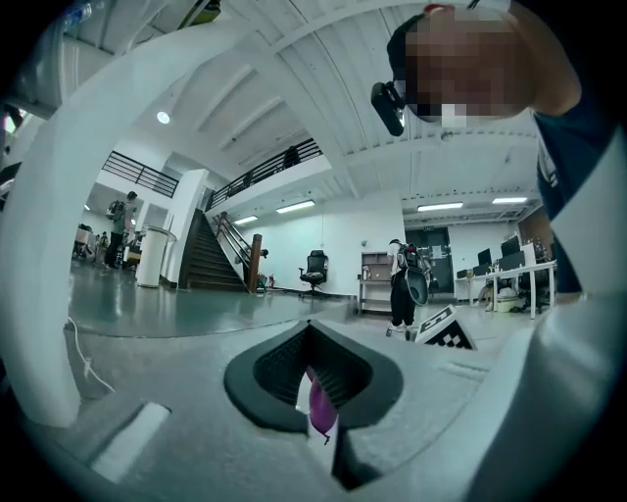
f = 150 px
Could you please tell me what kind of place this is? It is a large indoor workspace with white walls, a smooth floor and a high ceiling.
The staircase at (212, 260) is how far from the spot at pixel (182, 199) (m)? Around 1.48 m
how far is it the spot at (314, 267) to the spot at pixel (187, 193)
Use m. Around 3.13 m
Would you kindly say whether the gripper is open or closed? Closed around a purple object
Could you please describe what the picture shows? A wide-angle view shows a dark gripper holding a purple object, with people, a staircase, a black chair and desks in the room beyond.
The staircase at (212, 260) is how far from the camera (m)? Around 2.97 m
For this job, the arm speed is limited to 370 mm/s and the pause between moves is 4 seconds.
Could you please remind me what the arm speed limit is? 370 mm/s
